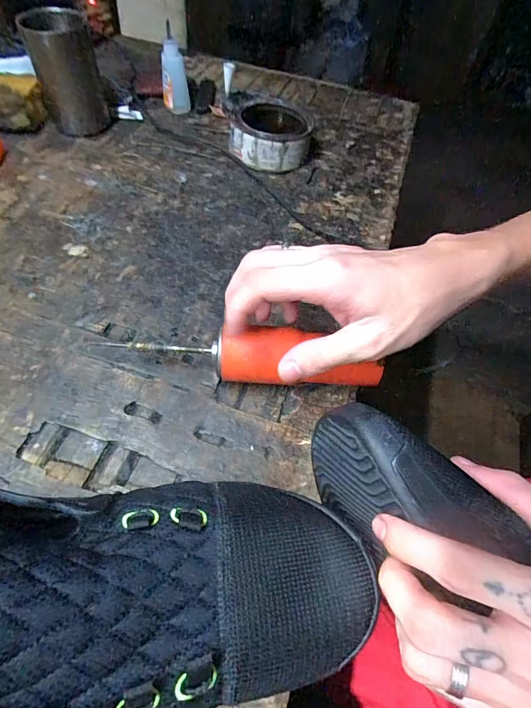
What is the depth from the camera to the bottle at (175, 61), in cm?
53.1
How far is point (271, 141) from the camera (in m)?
0.48
